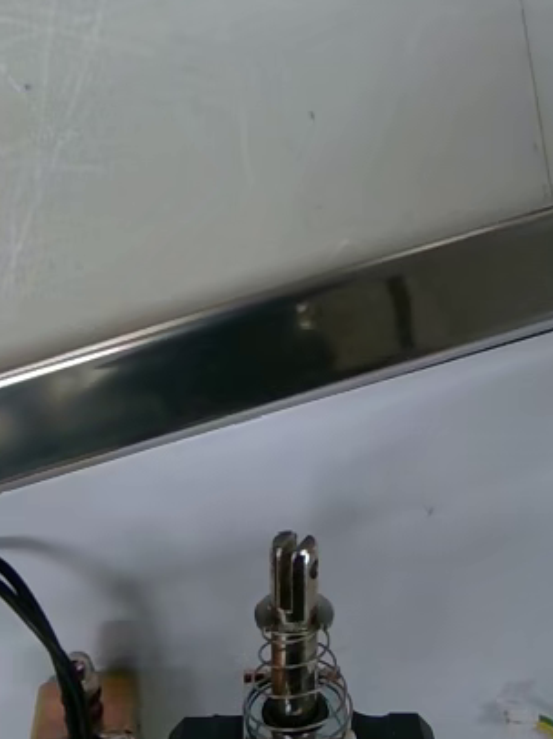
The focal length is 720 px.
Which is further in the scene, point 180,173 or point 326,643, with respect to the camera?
point 326,643

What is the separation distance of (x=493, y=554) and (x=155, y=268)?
0.074m

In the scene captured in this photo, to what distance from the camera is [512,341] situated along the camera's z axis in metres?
0.111

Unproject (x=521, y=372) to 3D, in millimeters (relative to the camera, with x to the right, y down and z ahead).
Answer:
(39, 0, 112)

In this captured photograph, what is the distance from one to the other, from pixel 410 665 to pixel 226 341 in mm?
68

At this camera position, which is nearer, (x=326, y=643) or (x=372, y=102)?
(x=372, y=102)

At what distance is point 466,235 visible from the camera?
0.106 m

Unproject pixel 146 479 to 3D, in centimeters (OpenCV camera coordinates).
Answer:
(-2.0, 1.7, 11.1)

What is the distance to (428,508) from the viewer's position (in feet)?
0.385

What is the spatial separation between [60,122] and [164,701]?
94 mm

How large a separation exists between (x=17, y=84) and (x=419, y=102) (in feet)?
0.177

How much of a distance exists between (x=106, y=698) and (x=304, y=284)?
7.3 cm

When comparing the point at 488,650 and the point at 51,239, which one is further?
the point at 488,650

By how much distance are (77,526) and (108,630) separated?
0.064ft

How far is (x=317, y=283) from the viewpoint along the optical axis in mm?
106

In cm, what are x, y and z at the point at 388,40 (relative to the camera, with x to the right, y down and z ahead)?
(1.5, -4.5, 9.9)

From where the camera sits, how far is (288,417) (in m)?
0.110

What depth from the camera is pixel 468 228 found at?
0.106m

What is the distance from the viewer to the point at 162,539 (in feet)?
0.373

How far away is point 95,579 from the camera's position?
114 millimetres

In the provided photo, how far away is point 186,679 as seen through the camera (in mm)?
121
